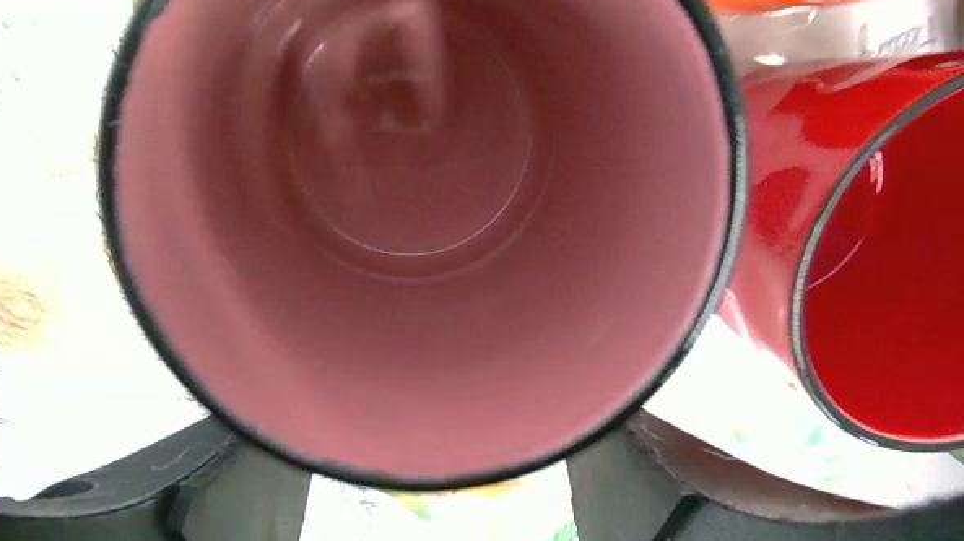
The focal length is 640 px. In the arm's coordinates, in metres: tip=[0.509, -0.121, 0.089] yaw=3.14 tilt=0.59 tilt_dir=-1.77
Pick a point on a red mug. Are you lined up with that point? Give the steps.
Red mug: pixel (846, 286)
Going straight down, the gripper lands at: (414, 291)
Error right in the image: about 0.138 m
Error up in the image: about 0.006 m
Image right, in the arm's axes = (cos(yaw), sin(yaw)) = (cos(3.14), sin(3.14)) = (-1.000, 0.002)
Image up, in the arm's axes = (-sin(yaw), cos(yaw)) = (-0.002, -1.000)
Move = error right * image right + error up * image up = 0.138 * (-1.000, 0.002) + 0.006 * (-0.002, -1.000) = (-0.138, -0.006) m
Goal = tip + move = (0.509, -0.121) + (-0.138, -0.006) = (0.371, -0.127) m
Distance to move = sqrt((-0.138)^2 + (-0.006)^2) = 0.138 m
Lined up (within 0.02 m)? 0.138 >= 0.02, so no
